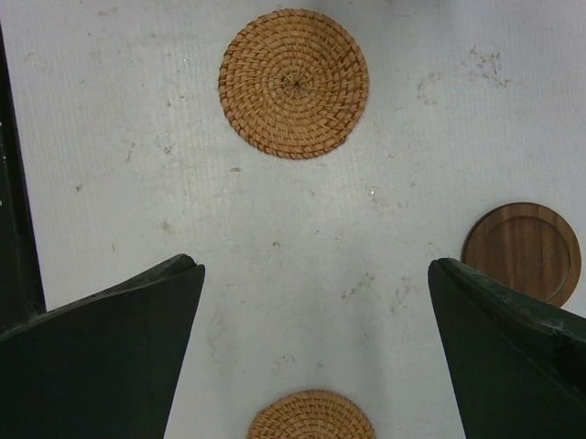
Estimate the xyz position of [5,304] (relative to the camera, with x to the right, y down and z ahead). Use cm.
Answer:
(-21.2, 6.3, 30.7)

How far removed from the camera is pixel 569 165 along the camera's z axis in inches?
11.15

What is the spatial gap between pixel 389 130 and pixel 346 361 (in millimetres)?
176

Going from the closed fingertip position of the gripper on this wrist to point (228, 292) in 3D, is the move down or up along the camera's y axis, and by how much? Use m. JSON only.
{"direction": "down", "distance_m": 0.036}

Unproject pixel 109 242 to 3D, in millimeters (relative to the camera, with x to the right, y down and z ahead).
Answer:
(-134, 17, 302)

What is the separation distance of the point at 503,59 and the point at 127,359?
30.9 centimetres

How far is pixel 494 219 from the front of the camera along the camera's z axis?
0.282 metres

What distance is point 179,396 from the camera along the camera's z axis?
0.996ft

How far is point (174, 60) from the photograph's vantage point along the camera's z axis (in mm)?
294

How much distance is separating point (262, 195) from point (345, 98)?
0.093m

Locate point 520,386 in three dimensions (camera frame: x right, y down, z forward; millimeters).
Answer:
(49, 36, 81)

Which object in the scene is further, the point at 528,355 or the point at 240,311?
the point at 240,311

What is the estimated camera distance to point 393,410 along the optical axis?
11.69 inches

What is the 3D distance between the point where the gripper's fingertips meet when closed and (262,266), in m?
0.152

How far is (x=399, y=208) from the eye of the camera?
29.1cm

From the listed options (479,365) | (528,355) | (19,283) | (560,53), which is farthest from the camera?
(19,283)

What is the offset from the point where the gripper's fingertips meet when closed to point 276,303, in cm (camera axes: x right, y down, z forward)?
(-1.9, 4.4, 14.8)

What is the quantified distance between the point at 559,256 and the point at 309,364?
205 millimetres

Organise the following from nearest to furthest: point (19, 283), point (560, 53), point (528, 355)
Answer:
point (528, 355), point (560, 53), point (19, 283)

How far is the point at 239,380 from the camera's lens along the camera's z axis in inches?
11.86

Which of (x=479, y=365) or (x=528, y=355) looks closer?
(x=528, y=355)

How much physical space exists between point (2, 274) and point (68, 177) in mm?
87

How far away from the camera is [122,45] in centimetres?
29.5

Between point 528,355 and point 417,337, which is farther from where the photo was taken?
point 417,337

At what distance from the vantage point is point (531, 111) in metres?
0.283

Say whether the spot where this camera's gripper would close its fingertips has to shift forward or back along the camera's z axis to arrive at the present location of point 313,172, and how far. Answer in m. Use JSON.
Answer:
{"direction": "forward", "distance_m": 0.143}

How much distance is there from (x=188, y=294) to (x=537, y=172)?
270 millimetres
